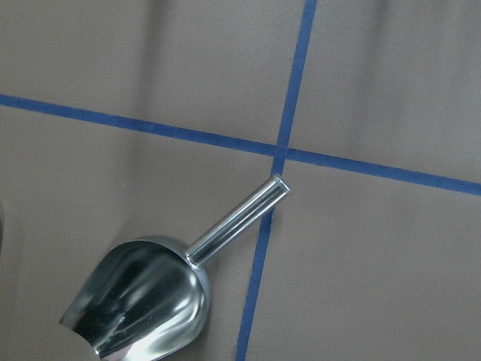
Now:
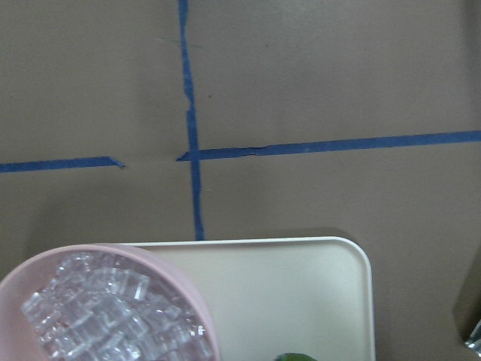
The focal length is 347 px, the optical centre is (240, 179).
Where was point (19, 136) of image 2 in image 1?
out of view
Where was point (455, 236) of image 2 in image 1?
[123, 227]
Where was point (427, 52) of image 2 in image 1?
[137, 38]
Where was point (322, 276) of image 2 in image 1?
out of view
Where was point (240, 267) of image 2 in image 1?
out of view
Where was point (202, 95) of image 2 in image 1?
out of view
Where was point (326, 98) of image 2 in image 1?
[36, 57]
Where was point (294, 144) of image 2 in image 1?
out of view
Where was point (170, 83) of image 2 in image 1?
out of view
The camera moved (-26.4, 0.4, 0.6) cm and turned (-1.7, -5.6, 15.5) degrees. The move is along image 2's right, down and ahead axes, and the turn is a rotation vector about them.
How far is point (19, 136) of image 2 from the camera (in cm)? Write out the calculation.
Match in image 1: out of view, so can't triangulate
Depth ≈ 37.9 cm
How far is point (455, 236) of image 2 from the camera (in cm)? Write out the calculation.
Match in image 1: (123, 227)
Lens distortion: small
With the camera's turn undone = (123, 227) rotated by (1.7, 5.6, -15.5) degrees = (175, 240)
Parallax in x = 175 - 455 = -280 px
Pixels from centre = 175 - 240 = -65 px
Depth = (focal length · move right - pixels from centre · move ahead) / parallax = (347 · (-26.4) - (-65) · 0.6) / (-280) = (-9160.8 - (-39)) / (-280) = -9121.8 / (-280) = 32.6 cm
